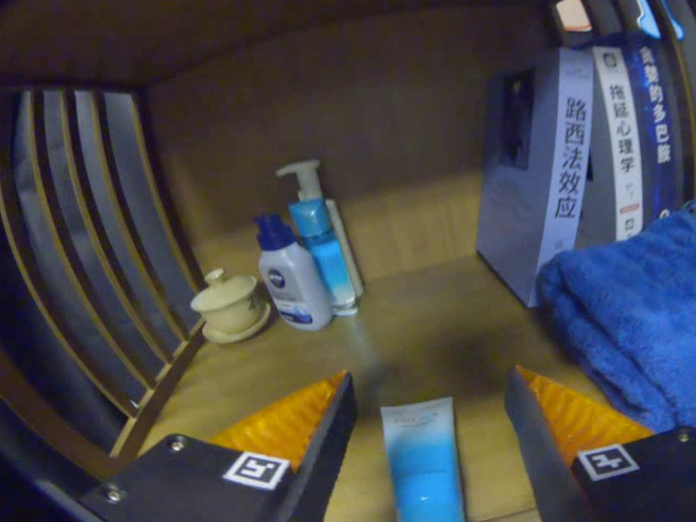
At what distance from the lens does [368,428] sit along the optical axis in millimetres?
210

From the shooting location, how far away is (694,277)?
0.14 m

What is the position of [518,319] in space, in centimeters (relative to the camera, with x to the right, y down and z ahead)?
(14.1, 5.9, 26.5)

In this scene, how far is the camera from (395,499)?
0.446 ft

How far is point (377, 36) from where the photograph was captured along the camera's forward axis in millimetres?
319

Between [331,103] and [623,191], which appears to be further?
[331,103]

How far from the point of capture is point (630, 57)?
0.16 meters

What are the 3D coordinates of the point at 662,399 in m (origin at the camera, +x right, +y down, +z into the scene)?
(0.139, 0.080, 0.099)

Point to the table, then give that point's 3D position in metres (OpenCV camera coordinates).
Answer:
[422,327], at (0.065, 0.069, 0.303)

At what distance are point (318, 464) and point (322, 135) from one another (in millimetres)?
364

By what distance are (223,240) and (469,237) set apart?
0.31 m

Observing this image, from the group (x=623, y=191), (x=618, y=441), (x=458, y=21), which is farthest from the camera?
(x=458, y=21)

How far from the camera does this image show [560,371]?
0.635ft

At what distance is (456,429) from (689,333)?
150 millimetres

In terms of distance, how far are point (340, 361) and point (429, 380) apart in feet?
0.28

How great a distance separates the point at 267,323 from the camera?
39.7 cm

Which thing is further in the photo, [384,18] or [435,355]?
[384,18]

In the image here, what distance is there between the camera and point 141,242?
1.111 ft
